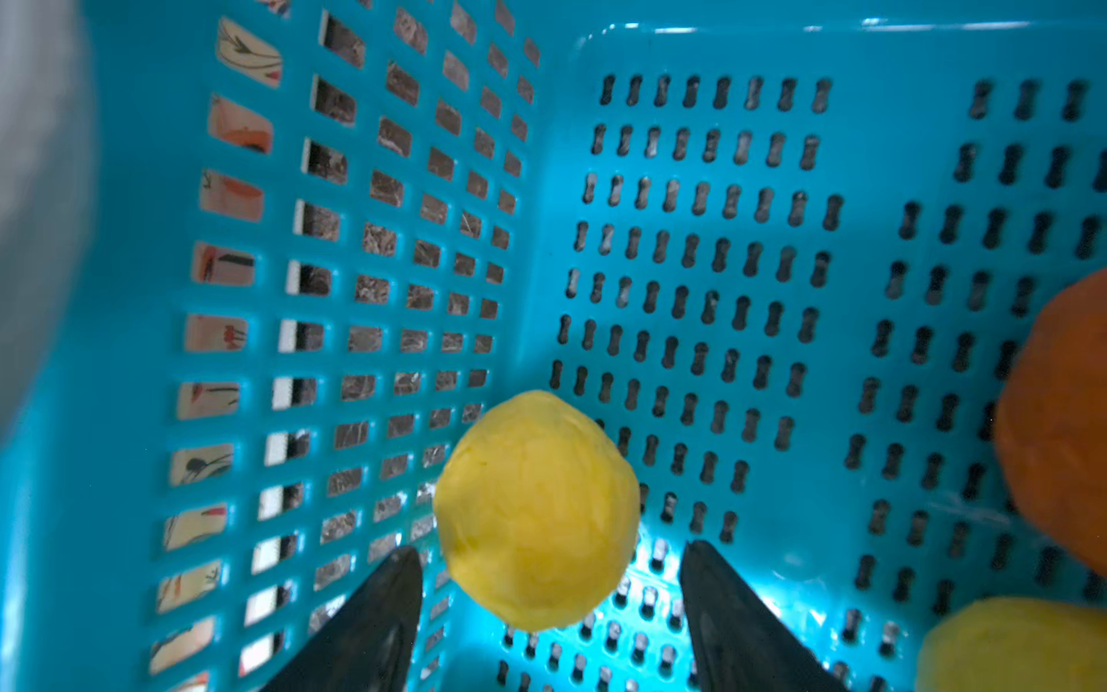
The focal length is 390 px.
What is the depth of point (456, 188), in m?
0.10
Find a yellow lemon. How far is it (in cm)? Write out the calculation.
Pixel: (536, 496)
Edge pixels: (462, 439), (613, 590)
Size in pixels = √((613 - 462)² + (590 - 439)²) = 214 px
True size ≈ 5.2 cm
Distance from the camera = focal length · true size / size in pixels = 390 · 5.2 / 214 = 9.5 cm
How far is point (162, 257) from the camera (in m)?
0.06
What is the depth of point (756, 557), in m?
0.12
